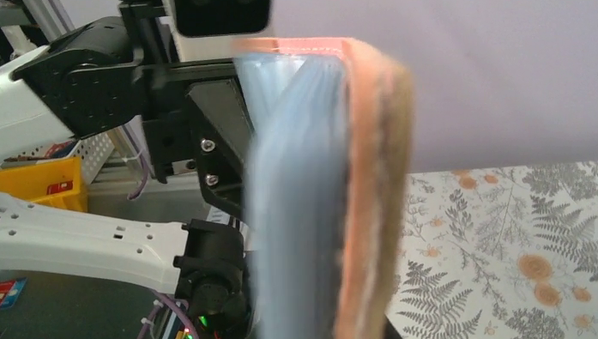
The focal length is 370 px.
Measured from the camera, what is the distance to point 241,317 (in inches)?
18.02

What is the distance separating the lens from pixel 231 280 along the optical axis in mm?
394

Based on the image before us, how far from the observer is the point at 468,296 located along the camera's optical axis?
17.76 inches

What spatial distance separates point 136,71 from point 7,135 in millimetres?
169

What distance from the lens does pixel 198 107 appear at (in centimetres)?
16.3

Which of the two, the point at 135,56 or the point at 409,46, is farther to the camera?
the point at 409,46

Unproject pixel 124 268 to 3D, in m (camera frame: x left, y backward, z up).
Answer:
(0.175, -0.377, -0.099)

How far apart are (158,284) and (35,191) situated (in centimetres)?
47.8

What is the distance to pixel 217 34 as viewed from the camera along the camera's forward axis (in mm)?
164

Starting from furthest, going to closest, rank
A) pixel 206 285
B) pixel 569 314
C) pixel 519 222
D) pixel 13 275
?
pixel 13 275 > pixel 519 222 > pixel 569 314 > pixel 206 285

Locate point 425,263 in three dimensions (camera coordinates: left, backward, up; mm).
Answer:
(-176, -498, -131)

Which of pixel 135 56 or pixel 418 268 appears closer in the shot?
pixel 135 56

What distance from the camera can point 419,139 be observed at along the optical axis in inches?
25.32

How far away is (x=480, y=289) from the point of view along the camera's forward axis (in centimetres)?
45.6

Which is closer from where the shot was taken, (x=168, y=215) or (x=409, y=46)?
(x=409, y=46)

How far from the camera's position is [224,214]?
64.2 cm

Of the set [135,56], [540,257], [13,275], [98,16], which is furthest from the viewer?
[13,275]

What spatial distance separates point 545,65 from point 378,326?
0.61 m

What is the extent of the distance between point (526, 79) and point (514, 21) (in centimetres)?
9.9

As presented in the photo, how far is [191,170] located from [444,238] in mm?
431

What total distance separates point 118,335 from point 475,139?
2.068ft

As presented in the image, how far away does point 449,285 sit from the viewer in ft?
1.54

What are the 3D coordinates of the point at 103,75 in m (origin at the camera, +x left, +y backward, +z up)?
(0.124, -0.241, 0.059)
